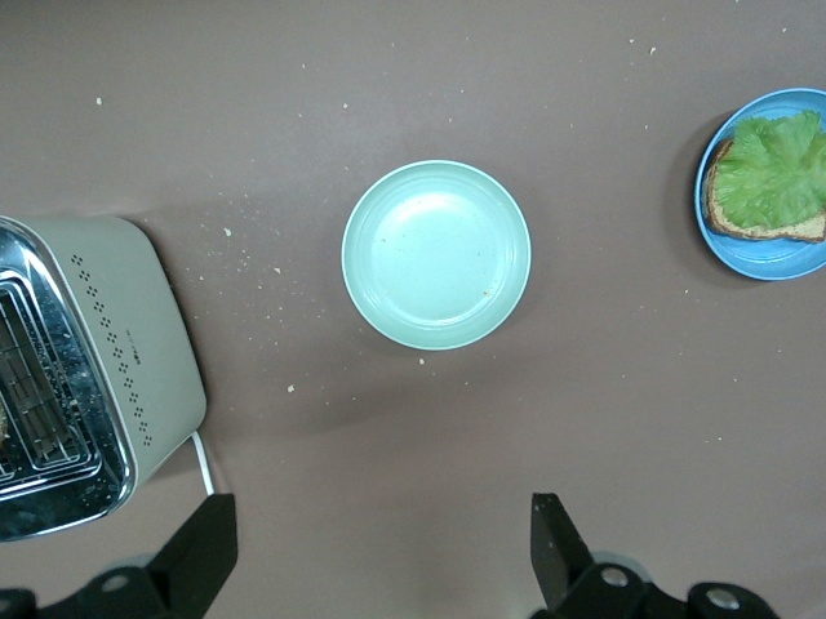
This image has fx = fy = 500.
Any idea how wide the pale green plate at pixel (435, 255) is, in cm? Leave out the unit. -> 20
nearer the camera? the brown bread slice or the toaster -> toaster
From where this photo was taken, how far away is the blue plate at pixel (765, 266), in cm? Leave out the unit. -> 55
